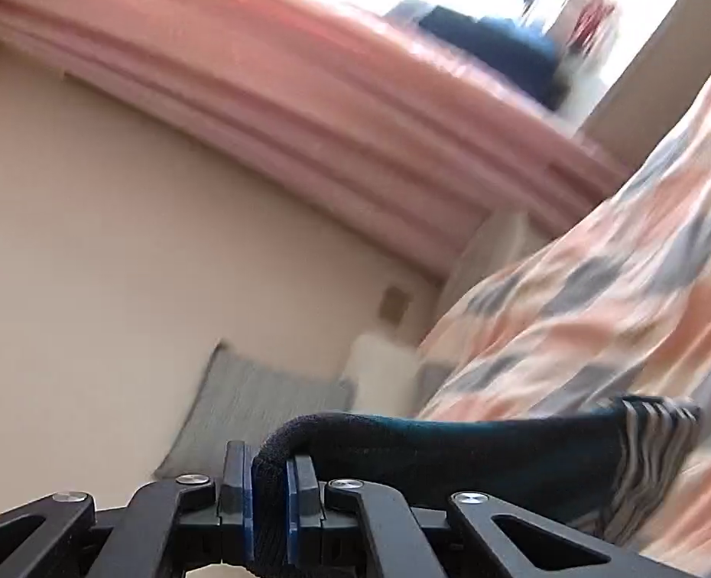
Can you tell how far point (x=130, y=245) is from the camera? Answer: Point (x=130, y=245) lies at roughly 168 centimeters from the camera.
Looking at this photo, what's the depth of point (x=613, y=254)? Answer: The distance between the lens and point (x=613, y=254) is 100 centimeters.
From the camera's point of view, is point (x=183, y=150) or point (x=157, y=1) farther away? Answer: Between point (x=157, y=1) and point (x=183, y=150), the greater distance from the camera belongs to point (x=183, y=150).
